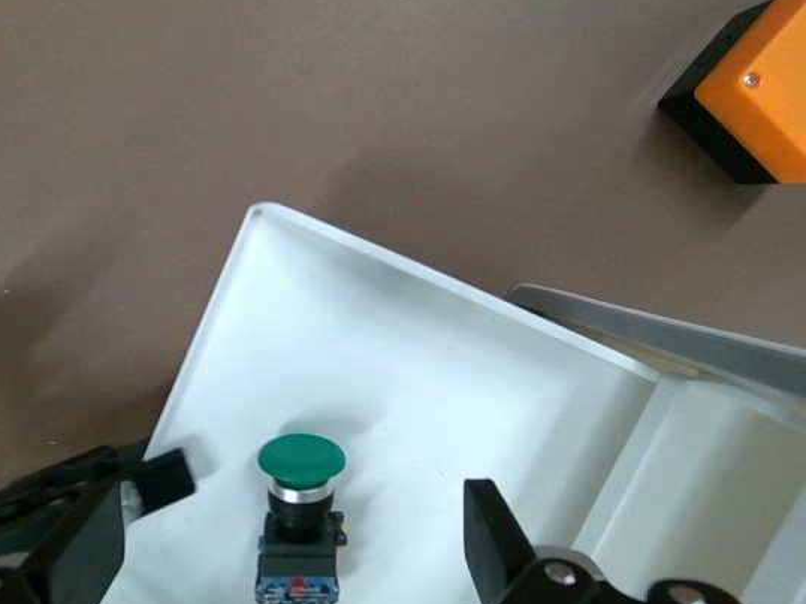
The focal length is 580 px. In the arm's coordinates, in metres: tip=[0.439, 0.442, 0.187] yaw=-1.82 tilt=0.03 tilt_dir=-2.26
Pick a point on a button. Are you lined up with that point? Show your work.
Button: at (299, 477)
Going straight down, the gripper lands at: (298, 379)
Offset right in the picture ~ 0.000 m
Offset up in the picture ~ -0.032 m
Picture right, in the arm's axes = (cos(yaw), sin(yaw)) = (cos(-1.82), sin(-1.82)) = (-0.247, -0.969)
Picture up, in the arm's axes = (-sin(yaw), cos(yaw)) = (0.969, -0.247)
Move = offset right * picture right + offset up * picture up = 0.000 * (-0.247, -0.969) + (-0.032) * (0.969, -0.247) = (-0.031, 0.008) m
Goal = tip + move = (0.439, 0.442) + (-0.031, 0.008) = (0.408, 0.450) m
Length of the move = sqrt((-0.031)**2 + 0.008**2) = 0.032 m
Lined up (within 0.02 m)? 0.032 >= 0.02, so no
